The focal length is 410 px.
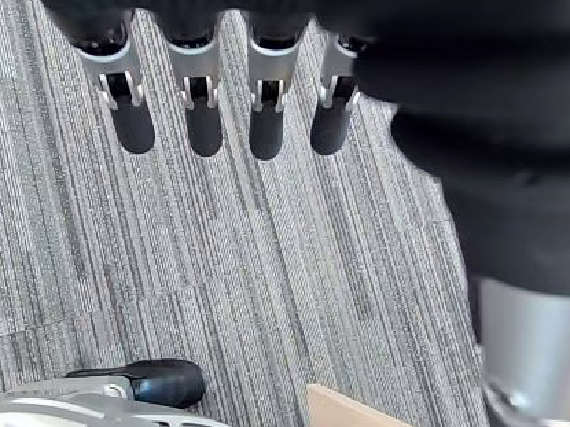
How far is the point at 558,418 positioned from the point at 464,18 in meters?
0.080

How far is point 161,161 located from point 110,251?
15.4 cm

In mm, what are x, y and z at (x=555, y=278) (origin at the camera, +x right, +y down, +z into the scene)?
(31, 7, 51)

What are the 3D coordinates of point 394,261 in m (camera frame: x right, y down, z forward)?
(0.190, 0.084, 0.739)

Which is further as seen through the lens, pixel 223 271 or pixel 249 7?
pixel 223 271

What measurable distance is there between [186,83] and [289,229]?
1.767 feet

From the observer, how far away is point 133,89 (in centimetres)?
13.2

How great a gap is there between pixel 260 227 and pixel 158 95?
25.9 centimetres

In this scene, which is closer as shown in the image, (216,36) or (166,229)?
(216,36)

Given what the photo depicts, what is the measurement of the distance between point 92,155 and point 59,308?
217 millimetres

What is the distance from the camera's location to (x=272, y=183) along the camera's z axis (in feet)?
2.234

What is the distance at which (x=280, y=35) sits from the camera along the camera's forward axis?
0.126 meters

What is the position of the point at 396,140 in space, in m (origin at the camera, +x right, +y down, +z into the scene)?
(0.016, -0.011, 0.063)

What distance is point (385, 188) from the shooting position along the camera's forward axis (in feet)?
2.495

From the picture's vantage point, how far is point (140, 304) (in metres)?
0.573

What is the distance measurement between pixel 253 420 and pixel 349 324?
211 mm

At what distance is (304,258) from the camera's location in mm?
676

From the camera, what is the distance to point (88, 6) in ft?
0.222

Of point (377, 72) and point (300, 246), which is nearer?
point (377, 72)

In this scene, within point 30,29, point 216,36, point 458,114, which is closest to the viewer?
point 458,114

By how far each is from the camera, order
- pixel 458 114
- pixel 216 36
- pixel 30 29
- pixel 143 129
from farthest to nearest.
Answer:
pixel 30 29
pixel 143 129
pixel 216 36
pixel 458 114

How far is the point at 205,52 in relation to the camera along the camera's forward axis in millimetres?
131

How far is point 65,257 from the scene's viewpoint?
21.54 inches
